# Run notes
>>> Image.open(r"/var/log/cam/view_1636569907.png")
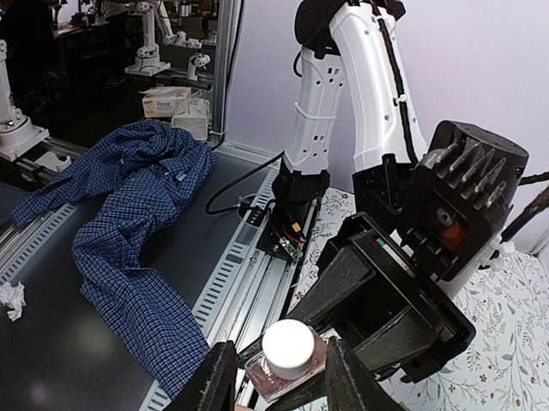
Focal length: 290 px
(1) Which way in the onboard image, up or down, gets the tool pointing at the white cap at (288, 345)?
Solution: Up.
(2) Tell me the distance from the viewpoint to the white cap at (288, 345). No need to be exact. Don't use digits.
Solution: Eighty millimetres.
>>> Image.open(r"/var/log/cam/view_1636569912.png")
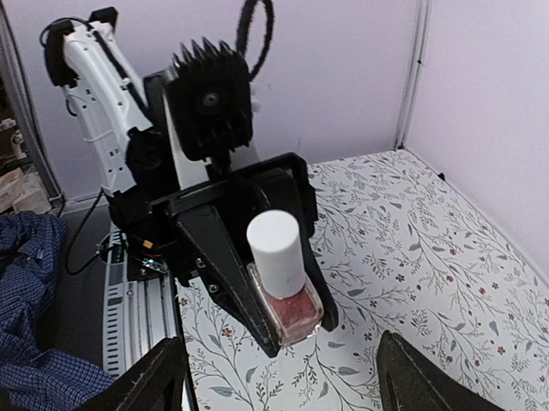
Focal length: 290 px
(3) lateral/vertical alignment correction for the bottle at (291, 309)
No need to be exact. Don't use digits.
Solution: Right five millimetres, up five millimetres.
